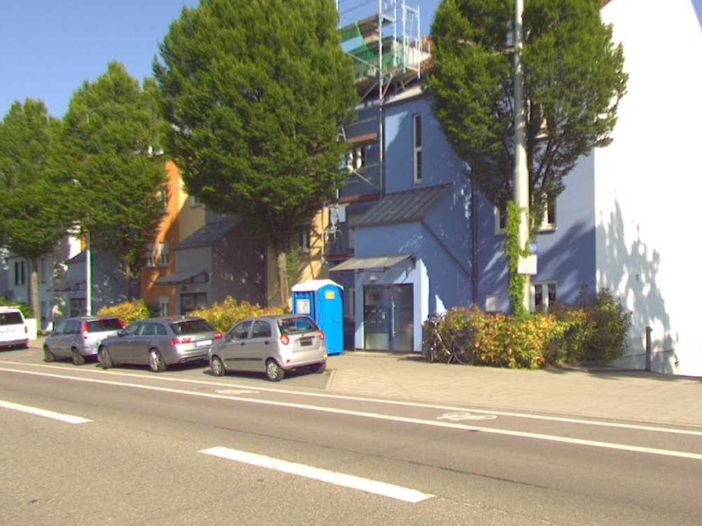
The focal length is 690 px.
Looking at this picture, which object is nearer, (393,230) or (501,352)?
(501,352)

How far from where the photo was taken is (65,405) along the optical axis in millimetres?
11395

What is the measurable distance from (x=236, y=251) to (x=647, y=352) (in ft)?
57.0

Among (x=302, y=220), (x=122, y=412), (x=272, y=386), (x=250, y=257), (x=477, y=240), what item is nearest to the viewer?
(x=122, y=412)

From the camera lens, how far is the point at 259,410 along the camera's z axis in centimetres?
1080

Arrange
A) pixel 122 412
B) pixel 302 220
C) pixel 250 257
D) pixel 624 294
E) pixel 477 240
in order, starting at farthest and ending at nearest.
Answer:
pixel 250 257
pixel 302 220
pixel 477 240
pixel 624 294
pixel 122 412

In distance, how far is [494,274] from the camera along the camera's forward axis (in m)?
21.1

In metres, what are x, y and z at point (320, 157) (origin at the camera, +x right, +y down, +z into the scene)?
(-1.11, -3.99, 27.52)

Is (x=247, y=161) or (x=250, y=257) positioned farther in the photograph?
(x=250, y=257)

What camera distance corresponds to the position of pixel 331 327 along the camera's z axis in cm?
2105

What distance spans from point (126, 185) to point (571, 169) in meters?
20.4

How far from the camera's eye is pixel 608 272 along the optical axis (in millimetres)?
19058

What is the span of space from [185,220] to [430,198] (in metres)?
17.3

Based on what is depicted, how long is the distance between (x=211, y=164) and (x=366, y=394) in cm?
1112

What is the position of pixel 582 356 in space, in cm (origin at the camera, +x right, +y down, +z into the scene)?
(592, 232, 1704)

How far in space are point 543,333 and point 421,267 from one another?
5141mm

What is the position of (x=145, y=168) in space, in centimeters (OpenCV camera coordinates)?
(-885, -399, 3161)

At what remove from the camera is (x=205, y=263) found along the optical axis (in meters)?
28.6

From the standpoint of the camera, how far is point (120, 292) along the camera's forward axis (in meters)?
37.6

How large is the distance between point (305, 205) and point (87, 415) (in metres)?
15.2

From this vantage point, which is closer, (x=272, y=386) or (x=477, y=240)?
(x=272, y=386)

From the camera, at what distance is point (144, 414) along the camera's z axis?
1024cm

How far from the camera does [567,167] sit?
17.0 meters
